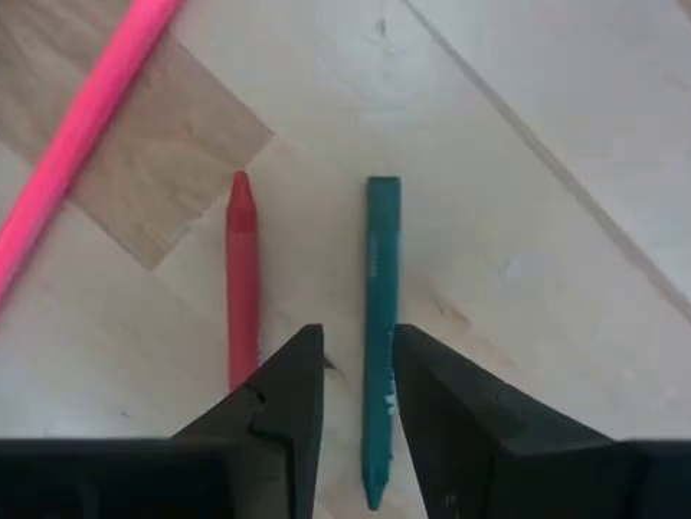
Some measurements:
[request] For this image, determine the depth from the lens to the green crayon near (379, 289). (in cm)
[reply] approx. 11.6cm
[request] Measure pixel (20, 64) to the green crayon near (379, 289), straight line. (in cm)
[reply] approx. 10.0cm
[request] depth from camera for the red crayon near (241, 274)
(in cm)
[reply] approx. 11.4cm
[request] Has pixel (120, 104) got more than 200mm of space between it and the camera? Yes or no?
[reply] no
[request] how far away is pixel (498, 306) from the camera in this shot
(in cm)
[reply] approx. 12.4cm
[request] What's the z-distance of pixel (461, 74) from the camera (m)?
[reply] approx. 0.113m
